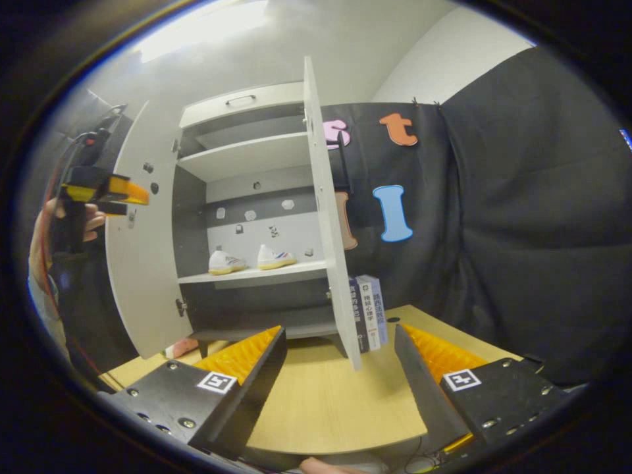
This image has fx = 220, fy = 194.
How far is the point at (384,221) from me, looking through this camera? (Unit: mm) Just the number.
974
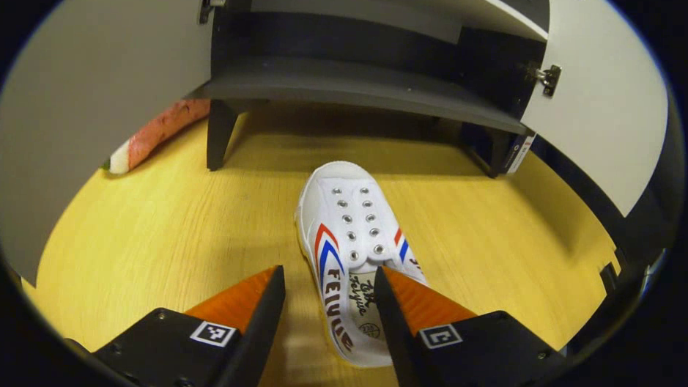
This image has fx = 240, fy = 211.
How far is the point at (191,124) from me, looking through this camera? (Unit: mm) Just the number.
325
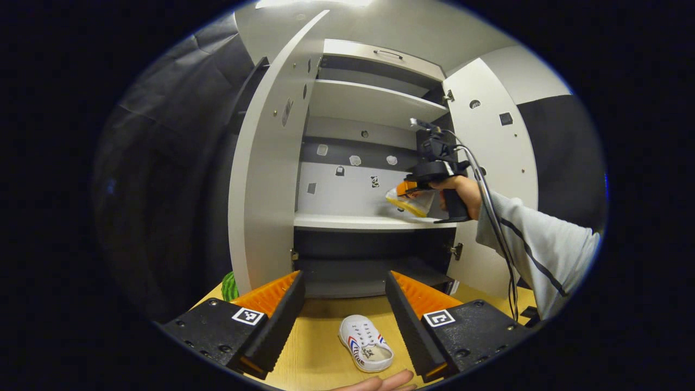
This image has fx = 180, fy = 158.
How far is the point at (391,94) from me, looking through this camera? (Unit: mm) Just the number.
445
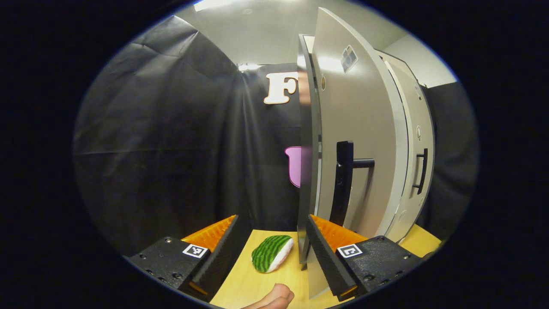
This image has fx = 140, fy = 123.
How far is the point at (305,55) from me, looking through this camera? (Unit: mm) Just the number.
297
